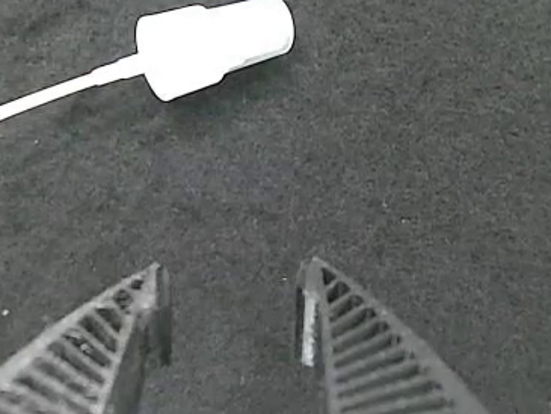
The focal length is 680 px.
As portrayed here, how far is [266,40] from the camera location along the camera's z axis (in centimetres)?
19.2

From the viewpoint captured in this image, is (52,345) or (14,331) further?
(14,331)

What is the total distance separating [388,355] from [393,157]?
0.103m

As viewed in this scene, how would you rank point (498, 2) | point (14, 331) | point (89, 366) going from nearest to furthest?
point (89, 366) < point (14, 331) < point (498, 2)

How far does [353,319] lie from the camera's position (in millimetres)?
117

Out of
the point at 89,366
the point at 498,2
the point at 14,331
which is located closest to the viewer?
the point at 89,366

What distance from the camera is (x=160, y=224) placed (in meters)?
0.180

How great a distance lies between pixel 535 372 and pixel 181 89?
0.122 m

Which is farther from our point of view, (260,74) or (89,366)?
(260,74)

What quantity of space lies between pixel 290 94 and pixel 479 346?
8.7cm

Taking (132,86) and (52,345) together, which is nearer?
(52,345)

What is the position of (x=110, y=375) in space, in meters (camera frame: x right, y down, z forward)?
(-0.025, 0.025, 0.102)

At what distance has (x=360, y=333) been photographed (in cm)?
11.4

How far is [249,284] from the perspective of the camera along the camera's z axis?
181 millimetres

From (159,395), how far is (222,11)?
4.06 inches

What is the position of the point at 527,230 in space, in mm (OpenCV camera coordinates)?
(73, 7, 207)

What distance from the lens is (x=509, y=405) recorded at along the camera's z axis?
0.189 m

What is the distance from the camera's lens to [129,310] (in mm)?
118

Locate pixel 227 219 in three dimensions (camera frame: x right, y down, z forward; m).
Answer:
(-0.013, 0.003, 0.185)

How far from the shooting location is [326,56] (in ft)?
0.683

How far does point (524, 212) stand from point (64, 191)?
13.2 cm

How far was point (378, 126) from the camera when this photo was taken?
205 millimetres

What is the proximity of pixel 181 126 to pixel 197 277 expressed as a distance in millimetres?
43
